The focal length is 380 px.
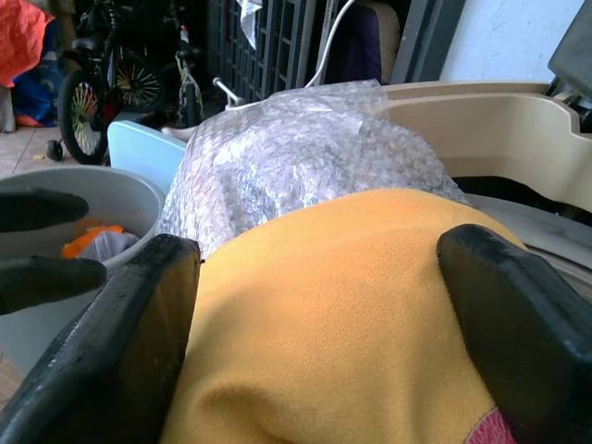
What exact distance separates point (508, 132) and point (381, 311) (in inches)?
15.28

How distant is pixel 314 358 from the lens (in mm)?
77

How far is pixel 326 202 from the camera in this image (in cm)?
14.1

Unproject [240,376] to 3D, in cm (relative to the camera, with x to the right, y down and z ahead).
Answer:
(-1.1, 3.1, 7.3)

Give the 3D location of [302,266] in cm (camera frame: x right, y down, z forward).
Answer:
(0.2, 1.3, 10.1)

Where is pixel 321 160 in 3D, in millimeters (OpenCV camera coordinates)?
(13, -30, 195)

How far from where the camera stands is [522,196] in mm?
441

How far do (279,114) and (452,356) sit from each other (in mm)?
207

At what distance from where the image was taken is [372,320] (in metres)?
0.09

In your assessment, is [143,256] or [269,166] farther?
[269,166]

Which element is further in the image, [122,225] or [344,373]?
[122,225]

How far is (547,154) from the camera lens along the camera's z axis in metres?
0.38

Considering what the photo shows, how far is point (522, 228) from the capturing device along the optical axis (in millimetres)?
414

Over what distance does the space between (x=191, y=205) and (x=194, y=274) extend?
0.15 metres

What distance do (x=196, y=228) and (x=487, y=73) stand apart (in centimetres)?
67.6

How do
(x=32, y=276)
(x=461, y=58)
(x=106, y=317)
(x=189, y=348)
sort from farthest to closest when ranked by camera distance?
(x=461, y=58), (x=32, y=276), (x=189, y=348), (x=106, y=317)

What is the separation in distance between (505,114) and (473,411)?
1.292 ft

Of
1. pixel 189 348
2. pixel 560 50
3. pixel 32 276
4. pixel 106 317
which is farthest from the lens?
pixel 560 50

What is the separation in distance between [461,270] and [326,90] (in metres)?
0.25

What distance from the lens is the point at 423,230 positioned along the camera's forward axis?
0.358ft

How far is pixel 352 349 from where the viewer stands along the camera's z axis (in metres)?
0.08

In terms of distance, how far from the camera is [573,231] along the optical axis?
39.5 centimetres

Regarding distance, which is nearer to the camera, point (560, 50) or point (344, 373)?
point (344, 373)
